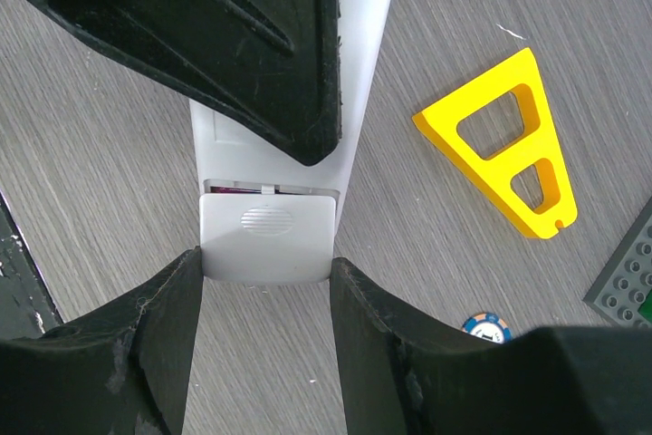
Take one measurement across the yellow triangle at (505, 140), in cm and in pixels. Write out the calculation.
Physical size ≈ 12.4 cm
Edge pixels: (470, 82), (558, 229)
Size in pixels = sqrt((558 - 470)^2 + (229 - 82)^2) = 171 px
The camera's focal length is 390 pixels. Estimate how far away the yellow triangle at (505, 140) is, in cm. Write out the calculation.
Depth = focal length * physical size / size in pixels = 390 * 12.4 / 171 = 28.3 cm
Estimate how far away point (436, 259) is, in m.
0.280
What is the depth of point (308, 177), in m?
0.138
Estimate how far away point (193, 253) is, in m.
0.141
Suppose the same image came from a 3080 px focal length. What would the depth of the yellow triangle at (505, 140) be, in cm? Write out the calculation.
Depth = focal length * physical size / size in pixels = 3080 * 12.4 / 171 = 223.3 cm
